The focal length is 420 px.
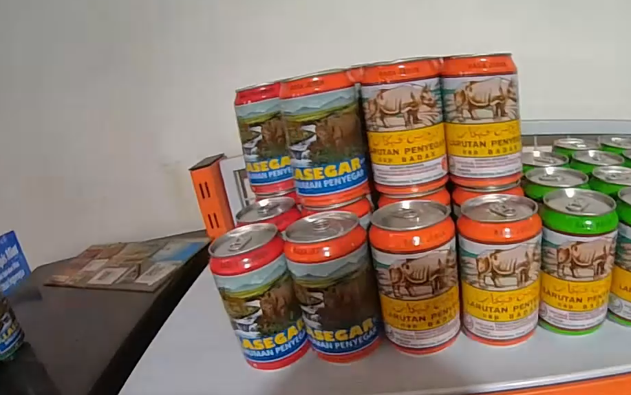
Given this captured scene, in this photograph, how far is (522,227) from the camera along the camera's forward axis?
0.275 m

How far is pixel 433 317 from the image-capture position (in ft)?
0.990

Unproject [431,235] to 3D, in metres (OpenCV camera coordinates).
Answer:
(0.082, 0.026, 0.289)

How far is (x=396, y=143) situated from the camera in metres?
0.331

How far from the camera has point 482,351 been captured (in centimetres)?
30.0

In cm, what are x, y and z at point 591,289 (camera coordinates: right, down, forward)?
(20.9, 6.4, 26.8)

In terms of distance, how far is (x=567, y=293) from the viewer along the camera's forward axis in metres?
0.275

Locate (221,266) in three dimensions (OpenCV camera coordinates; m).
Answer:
(-0.075, 0.050, 0.323)

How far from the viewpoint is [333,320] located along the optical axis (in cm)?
31.4

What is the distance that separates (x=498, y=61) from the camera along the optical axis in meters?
0.301

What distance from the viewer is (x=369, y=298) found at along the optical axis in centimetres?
32.2

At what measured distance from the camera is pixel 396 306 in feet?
1.015
